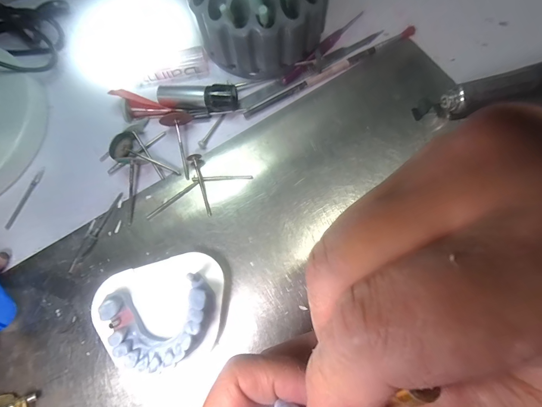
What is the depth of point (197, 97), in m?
0.22
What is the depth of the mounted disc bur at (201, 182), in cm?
21.2
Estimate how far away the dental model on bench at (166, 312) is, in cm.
17.7
